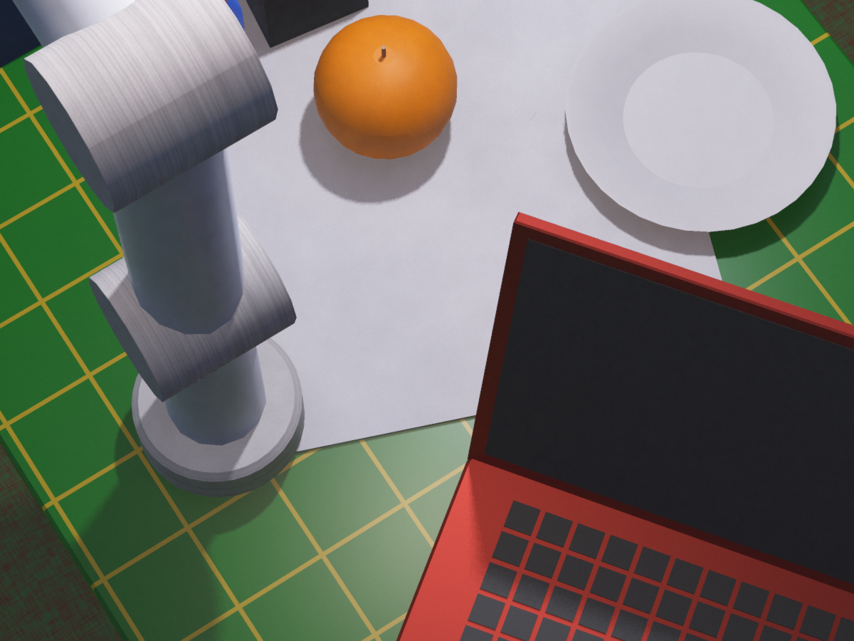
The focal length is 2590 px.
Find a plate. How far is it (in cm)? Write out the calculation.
Pixel: (700, 112)
Endpoints: (566, 115), (835, 115)
Span in pixels = 835 - 566 = 269 px
True span ~ 15.8 cm
Depth = focal length * true span / span in pixels = 2590 * 15.8 / 269 = 152.1 cm
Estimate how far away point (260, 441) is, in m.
1.426
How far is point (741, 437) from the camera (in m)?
1.353
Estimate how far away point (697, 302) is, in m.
1.290
